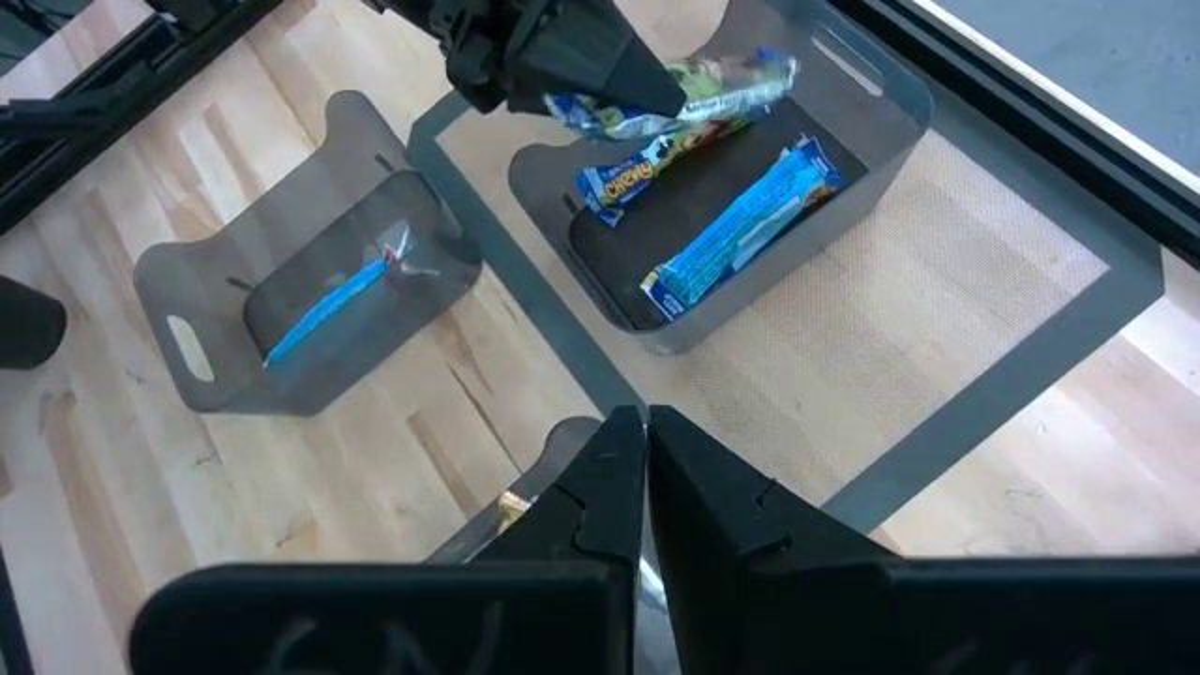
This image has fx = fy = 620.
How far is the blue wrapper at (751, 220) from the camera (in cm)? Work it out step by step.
True size ≈ 13.3 cm
Opposite edges: (654, 301), (826, 159)
Size in pixels = √((826 - 654)² + (301 - 159)²) = 223 px
Distance = focal length · true size / size in pixels = 620 · 13.3 / 223 = 37.0 cm
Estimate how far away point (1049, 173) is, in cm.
35.1
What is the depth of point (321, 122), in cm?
50.2
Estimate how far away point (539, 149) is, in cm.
35.4
